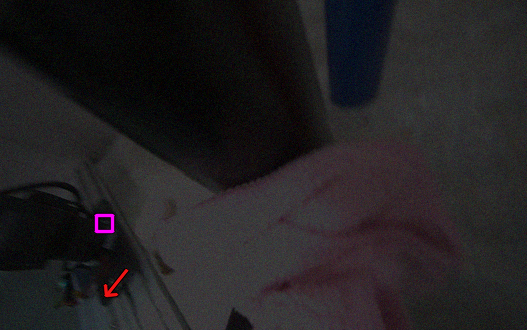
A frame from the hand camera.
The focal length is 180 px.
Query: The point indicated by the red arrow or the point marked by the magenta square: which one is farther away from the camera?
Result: The point marked by the magenta square.
